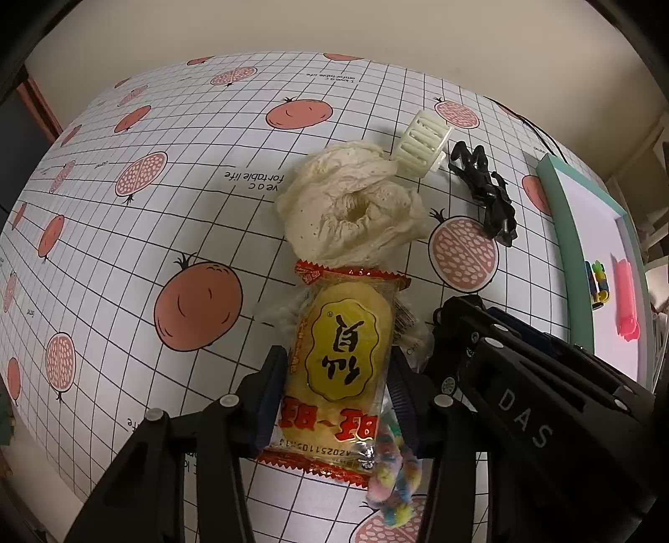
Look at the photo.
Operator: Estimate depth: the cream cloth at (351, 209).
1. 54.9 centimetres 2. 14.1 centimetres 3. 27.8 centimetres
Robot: 2
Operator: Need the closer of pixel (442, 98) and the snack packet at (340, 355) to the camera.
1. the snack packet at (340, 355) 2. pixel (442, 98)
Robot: 1
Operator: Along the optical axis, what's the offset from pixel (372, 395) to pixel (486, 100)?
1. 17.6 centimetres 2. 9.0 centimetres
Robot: 1
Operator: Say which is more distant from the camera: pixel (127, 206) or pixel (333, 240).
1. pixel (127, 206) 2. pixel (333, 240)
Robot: 1
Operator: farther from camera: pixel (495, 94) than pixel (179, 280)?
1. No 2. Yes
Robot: 2
